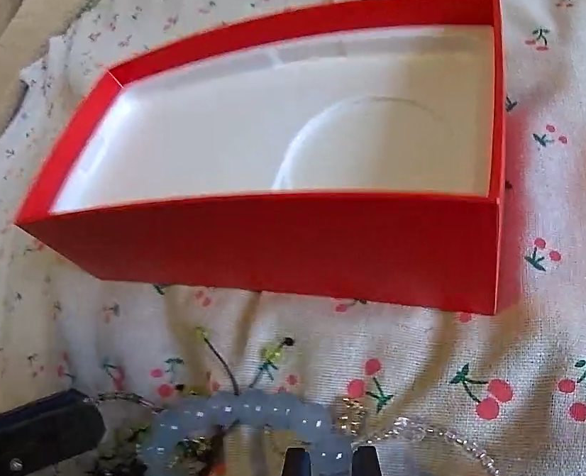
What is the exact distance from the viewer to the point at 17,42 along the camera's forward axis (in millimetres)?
436

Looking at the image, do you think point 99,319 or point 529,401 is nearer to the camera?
point 529,401

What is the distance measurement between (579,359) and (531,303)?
22 millimetres

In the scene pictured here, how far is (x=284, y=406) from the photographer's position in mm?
128

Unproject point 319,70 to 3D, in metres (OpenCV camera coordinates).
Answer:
(0.008, -0.062, 0.152)

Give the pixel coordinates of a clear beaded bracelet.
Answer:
(480, 468)

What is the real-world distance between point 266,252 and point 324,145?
39mm

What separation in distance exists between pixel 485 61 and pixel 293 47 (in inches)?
2.83

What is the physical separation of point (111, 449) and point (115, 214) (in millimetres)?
97

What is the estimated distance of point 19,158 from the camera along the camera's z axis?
15.50 inches

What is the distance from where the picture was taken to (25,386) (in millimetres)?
193

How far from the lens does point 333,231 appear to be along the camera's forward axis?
10.4cm

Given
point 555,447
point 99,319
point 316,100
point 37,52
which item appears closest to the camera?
point 555,447

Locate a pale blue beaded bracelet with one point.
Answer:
(244, 411)

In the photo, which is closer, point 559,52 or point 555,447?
point 555,447

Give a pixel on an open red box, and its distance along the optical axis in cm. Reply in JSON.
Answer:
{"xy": [303, 248], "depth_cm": 11.7}

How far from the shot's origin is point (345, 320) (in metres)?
0.136

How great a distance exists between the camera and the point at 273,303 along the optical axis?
15.0 centimetres

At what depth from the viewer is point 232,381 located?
141 millimetres

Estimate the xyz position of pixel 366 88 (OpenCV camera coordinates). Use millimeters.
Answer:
(23, -51, 139)
